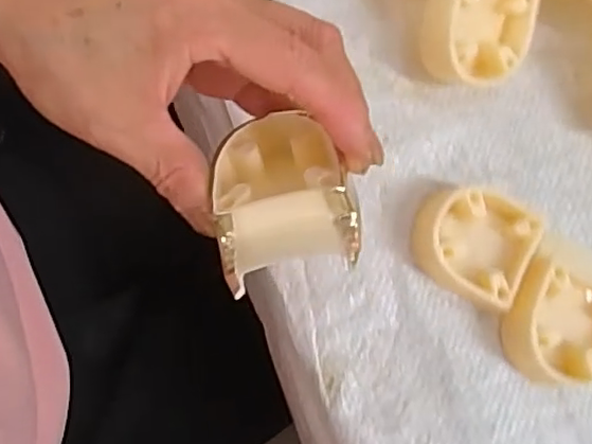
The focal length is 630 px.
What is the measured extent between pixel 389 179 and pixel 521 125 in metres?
0.07

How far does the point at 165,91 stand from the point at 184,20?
0.03m

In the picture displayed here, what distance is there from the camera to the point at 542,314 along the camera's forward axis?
11.66 inches

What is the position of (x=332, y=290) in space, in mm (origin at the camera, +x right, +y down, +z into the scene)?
(16, 30, 295)

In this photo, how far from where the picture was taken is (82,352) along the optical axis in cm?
37.1

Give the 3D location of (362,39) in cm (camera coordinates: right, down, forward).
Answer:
(3.3, -9.2, 30.9)

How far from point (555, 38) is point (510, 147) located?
0.198ft

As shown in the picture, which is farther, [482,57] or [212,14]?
[482,57]

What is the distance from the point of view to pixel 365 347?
0.29m

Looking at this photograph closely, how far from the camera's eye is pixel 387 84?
0.30 metres

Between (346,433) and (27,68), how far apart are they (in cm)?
20.2

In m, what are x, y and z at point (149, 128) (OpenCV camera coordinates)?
(-0.049, -0.032, 0.209)

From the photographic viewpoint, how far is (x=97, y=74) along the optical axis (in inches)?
7.84

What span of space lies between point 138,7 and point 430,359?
0.20 meters

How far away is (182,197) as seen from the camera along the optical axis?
21.6 centimetres

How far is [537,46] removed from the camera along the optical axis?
0.31 m

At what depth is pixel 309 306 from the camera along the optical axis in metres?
0.30

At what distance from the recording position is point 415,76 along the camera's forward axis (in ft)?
1.00

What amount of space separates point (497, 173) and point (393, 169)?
0.167ft
